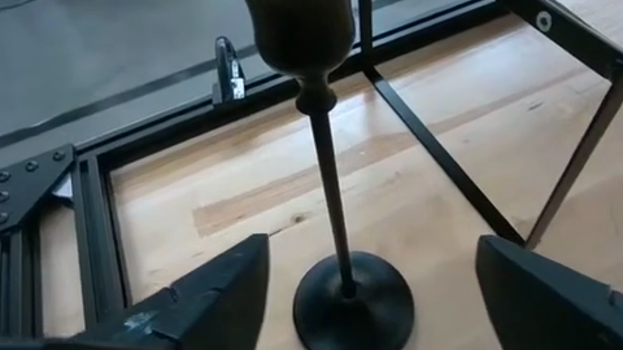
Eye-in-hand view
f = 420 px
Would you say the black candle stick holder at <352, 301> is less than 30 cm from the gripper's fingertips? Yes.
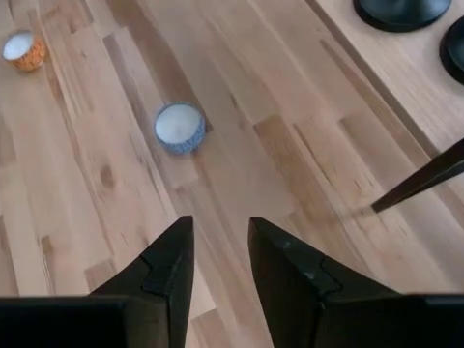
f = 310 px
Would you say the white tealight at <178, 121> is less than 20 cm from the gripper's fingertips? No.
